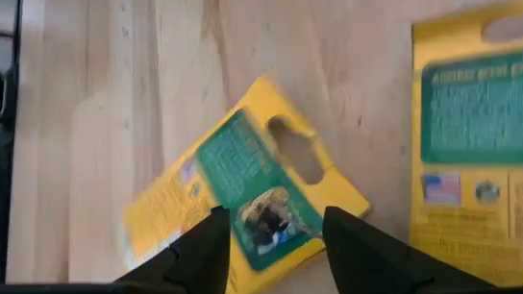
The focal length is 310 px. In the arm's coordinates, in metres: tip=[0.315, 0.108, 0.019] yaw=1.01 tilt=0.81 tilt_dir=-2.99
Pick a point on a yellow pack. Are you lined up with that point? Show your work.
Yellow pack: at (245, 200)
Going straight down, the gripper lands at: (289, 220)
Error right in the image ≈ -0.019 m
Error up in the image ≈ 0.009 m
Image right, in the arm's axes = (cos(yaw), sin(yaw)) = (cos(1.01), sin(1.01)) = (0.532, 0.847)
Image up, in the arm's axes = (-sin(yaw), cos(yaw)) = (-0.847, 0.532)
Move = error right × image right + error up × image up = -0.019 × (0.532, 0.847) + 0.009 × (-0.847, 0.532) = (-0.018, -0.011) m
Goal = tip + move = (0.315, 0.108) + (-0.018, -0.011) = (0.297, 0.097) m
Length of the move = √((-0.018)² + (-0.011)²) = 0.021 m
Lined up (within 0.02 m)? 0.021 ≥ 0.02, so no
